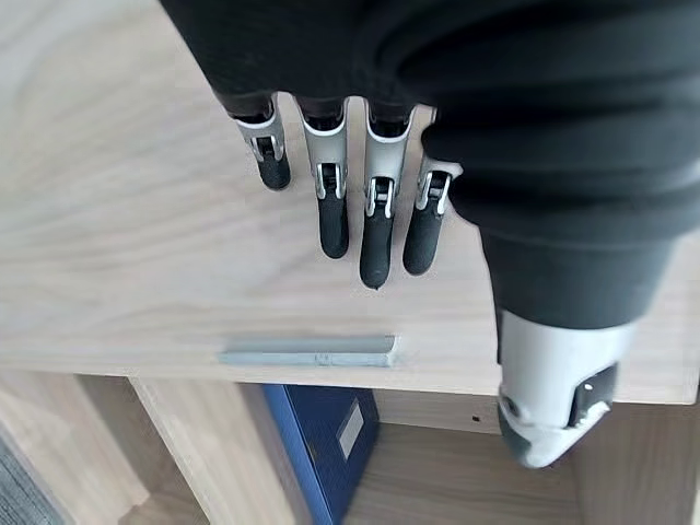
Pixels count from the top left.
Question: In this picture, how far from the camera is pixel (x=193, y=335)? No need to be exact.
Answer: around 25 centimeters

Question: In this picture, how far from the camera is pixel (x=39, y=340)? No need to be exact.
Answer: around 33 centimeters

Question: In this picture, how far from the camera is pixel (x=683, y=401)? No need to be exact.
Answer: around 15 centimeters

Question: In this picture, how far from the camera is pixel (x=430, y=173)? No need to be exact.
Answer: around 14 centimeters

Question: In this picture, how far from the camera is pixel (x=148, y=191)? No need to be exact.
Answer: around 21 centimeters

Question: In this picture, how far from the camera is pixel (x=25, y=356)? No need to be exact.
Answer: around 35 centimeters

